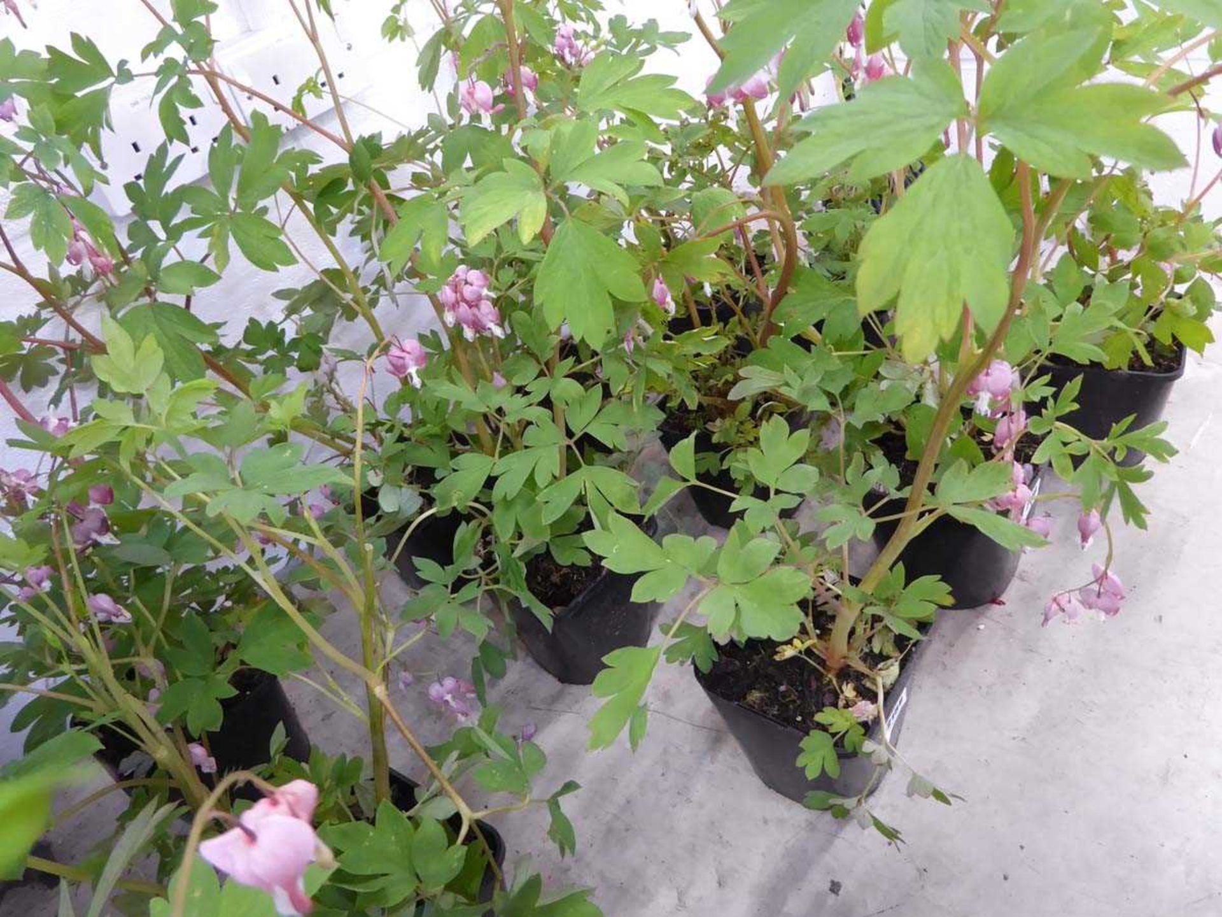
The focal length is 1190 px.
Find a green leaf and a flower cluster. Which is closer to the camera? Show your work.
Green leaf: at (1070, 110), depth ≈ 49.2 cm
Flower cluster: at (1000, 402), depth ≈ 75.6 cm
Depths: 49.2 < 75.6
Closer to the camera: green leaf
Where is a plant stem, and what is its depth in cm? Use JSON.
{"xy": [945, 426], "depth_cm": 67.2}
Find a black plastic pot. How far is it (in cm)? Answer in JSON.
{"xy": [786, 740], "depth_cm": 83.5}
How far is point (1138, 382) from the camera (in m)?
1.026
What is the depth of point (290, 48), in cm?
103.9
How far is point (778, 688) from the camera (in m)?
0.856
